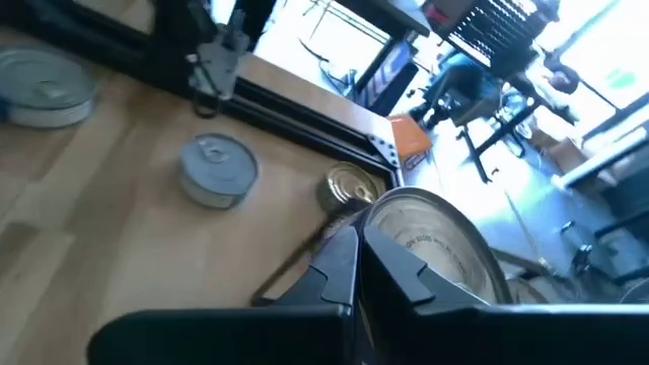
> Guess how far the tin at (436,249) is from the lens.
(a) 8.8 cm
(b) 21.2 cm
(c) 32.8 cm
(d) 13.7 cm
(d) 13.7 cm
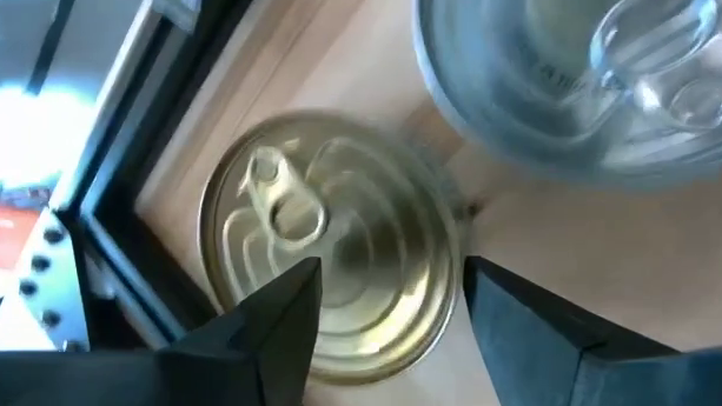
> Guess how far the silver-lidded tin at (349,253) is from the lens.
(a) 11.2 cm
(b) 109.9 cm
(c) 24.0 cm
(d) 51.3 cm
(a) 11.2 cm
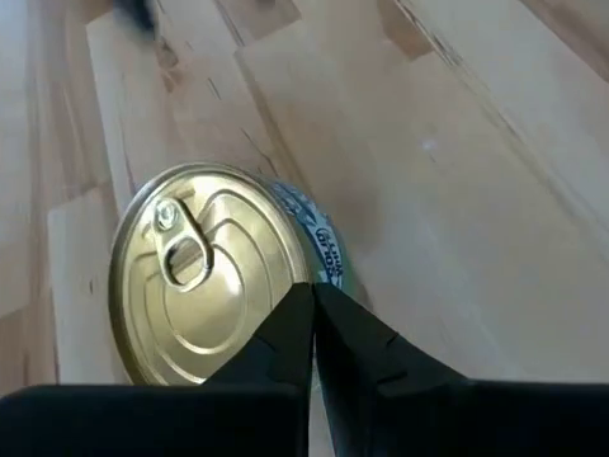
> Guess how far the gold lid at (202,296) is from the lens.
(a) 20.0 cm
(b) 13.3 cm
(b) 13.3 cm
